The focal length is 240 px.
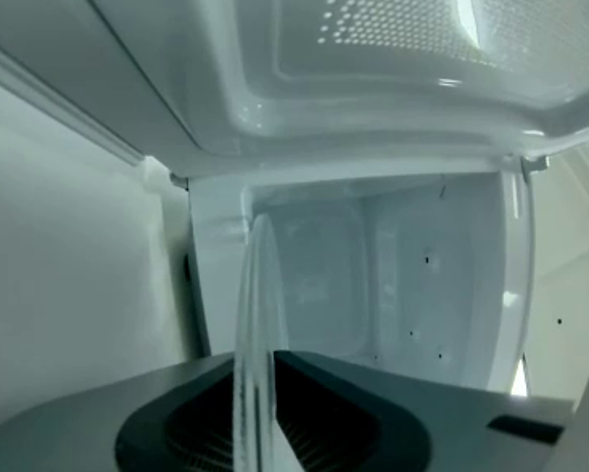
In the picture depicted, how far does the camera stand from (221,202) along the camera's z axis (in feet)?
0.40

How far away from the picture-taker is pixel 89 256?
0.07 m

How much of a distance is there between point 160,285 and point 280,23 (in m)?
0.14

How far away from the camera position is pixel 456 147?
0.11 m

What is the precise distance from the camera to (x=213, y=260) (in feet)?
0.40

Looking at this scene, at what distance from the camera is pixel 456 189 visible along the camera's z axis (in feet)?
0.63

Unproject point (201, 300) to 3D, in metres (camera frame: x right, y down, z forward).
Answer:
(-0.050, 0.036, 0.124)

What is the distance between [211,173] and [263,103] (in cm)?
5.5

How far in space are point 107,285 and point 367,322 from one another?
0.38m

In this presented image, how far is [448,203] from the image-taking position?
203 millimetres

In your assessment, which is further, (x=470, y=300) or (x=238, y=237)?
(x=470, y=300)

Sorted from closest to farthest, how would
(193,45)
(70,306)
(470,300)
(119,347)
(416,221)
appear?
(193,45)
(70,306)
(119,347)
(470,300)
(416,221)

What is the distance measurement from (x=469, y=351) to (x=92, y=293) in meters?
0.25

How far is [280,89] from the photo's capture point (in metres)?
0.07

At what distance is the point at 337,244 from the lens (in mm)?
353

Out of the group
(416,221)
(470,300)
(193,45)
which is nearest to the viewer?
(193,45)

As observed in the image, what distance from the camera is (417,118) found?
81 mm

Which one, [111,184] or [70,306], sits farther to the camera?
[111,184]

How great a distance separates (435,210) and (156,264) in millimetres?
241

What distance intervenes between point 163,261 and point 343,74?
0.436 feet

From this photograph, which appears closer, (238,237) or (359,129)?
(359,129)

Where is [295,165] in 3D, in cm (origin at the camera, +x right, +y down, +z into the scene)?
(0.1, -3.5, 11.7)

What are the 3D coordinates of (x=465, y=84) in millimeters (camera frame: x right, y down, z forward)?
(61, -52, 69)
